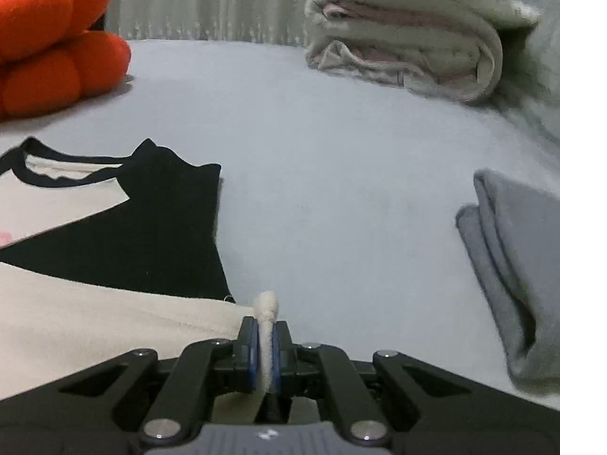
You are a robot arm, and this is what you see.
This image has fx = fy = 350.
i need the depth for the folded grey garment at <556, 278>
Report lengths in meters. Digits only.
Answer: 0.156
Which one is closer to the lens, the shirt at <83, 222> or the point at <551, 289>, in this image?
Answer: point at <551, 289>
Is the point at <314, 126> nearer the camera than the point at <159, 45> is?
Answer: yes
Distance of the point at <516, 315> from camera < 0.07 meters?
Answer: no
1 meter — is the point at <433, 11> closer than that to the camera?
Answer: yes
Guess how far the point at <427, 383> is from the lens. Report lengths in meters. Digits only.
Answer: 0.073
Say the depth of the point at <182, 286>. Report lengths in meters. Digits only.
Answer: 0.166
